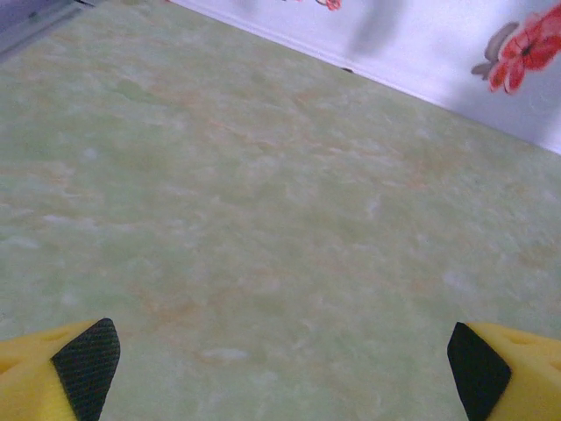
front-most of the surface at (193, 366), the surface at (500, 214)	surface at (193, 366)
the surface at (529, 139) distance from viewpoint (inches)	21
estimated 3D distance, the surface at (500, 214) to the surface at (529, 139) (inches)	8
